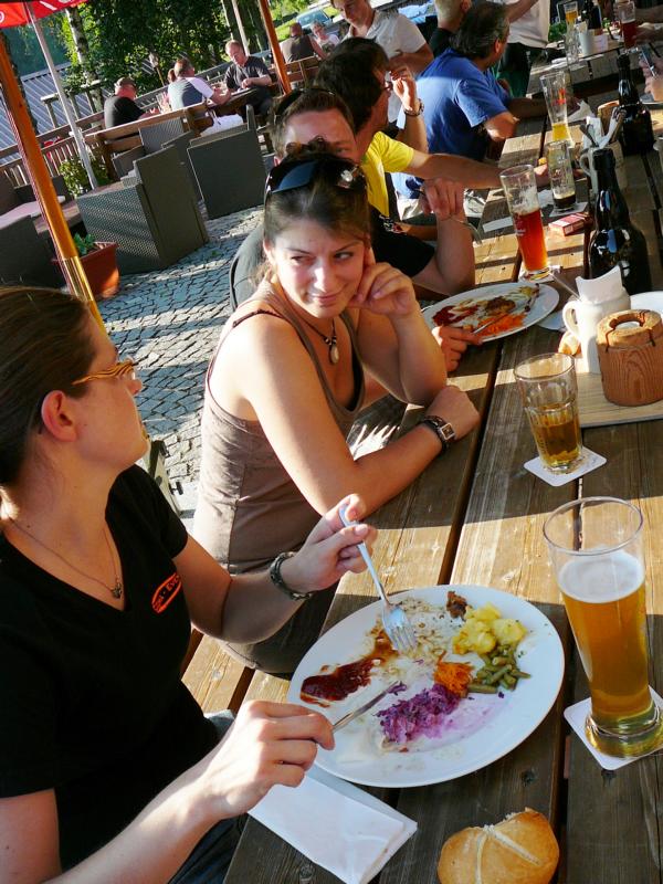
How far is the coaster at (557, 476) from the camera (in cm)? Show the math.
Opposite edges: (531, 474), (605, 458)
Real size ≈ 11.3 cm
Size in the image = √((605 − 531)² + (474 − 458)²) = 76 px
Focal length ≈ 890 px
Distance = focal length × real size ÷ size in the image = 890 × 11.3 ÷ 76 = 132.3 cm
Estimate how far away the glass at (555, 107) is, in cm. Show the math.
Opposite edges: (551, 70), (560, 141)
Real size ≈ 24.6 cm
Size in the image = √((560 − 551)² + (141 − 70)²) = 72 px
Distance = focal length × real size ÷ size in the image = 890 × 24.6 ÷ 72 = 304.1 cm
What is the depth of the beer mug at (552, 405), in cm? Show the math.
Opposite edges: (541, 354), (565, 472)
Real size ≈ 17.2 cm
Size in the image = √((565 − 541)² + (472 − 354)²) = 120 px
Distance = focal length × real size ÷ size in the image = 890 × 17.2 ÷ 120 = 127.6 cm
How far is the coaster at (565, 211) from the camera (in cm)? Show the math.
Opposite edges: (549, 212), (587, 207)
Real size ≈ 10.7 cm
Size in the image = √((587 − 549)² + (212 − 207)²) = 38 px
Distance = focal length × real size ÷ size in the image = 890 × 10.7 ÷ 38 = 250.6 cm
